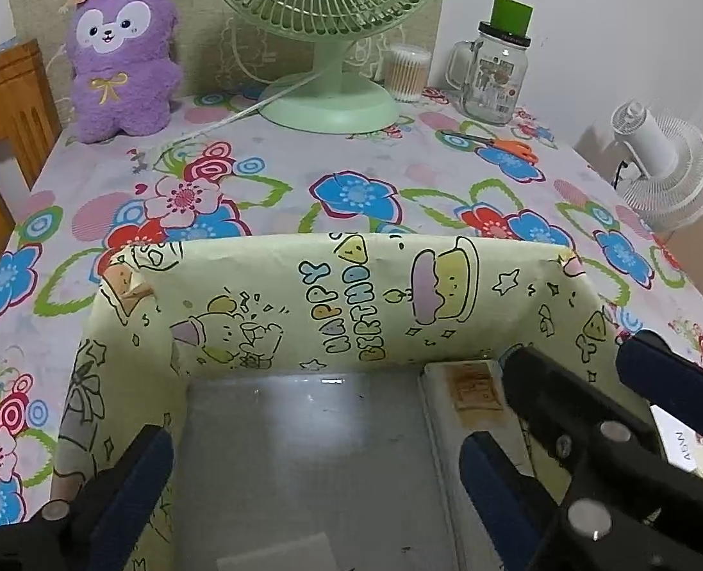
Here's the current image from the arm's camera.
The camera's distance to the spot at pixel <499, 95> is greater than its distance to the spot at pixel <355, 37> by 14 cm.
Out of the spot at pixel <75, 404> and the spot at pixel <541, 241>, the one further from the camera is the spot at pixel <541, 241>.
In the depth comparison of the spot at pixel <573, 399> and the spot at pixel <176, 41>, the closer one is the spot at pixel <573, 399>.
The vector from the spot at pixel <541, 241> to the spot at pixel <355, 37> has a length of 26 cm.
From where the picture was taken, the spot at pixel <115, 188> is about 31 cm away.
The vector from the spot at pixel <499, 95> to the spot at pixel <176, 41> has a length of 43 cm.
